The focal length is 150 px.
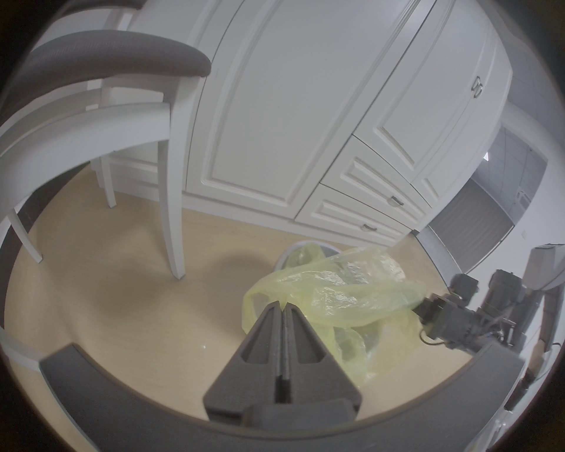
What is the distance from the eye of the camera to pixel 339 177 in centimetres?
47.6

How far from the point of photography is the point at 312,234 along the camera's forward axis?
2.279 ft

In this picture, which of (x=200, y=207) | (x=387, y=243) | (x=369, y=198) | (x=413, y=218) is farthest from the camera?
(x=387, y=243)

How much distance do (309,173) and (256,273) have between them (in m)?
0.354

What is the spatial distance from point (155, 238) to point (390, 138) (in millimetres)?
791

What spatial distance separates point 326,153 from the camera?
0.413 meters

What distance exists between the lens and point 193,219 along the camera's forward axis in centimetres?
48.9

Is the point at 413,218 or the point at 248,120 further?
the point at 413,218

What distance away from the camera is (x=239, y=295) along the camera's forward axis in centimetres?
38.9

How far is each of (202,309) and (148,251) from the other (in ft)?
0.728

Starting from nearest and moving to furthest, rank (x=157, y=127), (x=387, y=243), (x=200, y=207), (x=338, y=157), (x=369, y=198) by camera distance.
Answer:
(x=157, y=127), (x=338, y=157), (x=200, y=207), (x=369, y=198), (x=387, y=243)

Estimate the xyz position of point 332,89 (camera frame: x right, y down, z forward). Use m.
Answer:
(0.124, -0.335, 0.284)

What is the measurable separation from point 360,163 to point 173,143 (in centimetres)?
50.0

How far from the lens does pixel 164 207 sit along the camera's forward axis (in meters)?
0.190

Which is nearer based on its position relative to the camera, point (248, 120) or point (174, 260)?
point (174, 260)

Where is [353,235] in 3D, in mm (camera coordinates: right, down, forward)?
(363, 46, 733)

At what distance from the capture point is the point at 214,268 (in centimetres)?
40.9

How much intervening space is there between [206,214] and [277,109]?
1.369ft

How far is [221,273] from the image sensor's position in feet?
1.341

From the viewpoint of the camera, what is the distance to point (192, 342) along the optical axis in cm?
25.7

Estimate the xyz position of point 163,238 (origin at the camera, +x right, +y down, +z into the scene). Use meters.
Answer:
(-0.359, 0.036, 0.389)

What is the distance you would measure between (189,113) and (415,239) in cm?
274.9

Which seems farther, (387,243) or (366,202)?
(387,243)
